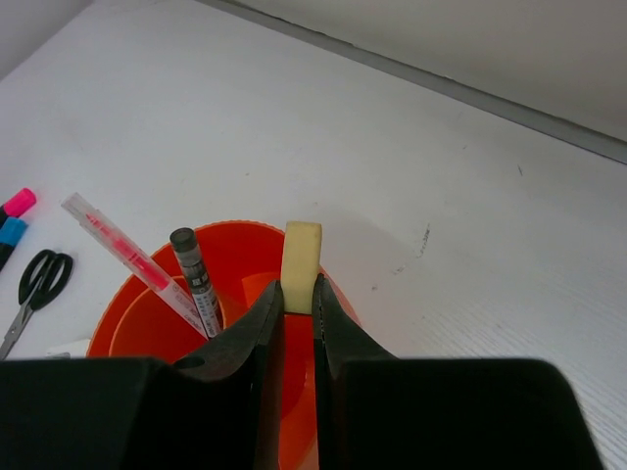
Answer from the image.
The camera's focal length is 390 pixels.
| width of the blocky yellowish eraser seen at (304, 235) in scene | 0.013 m |
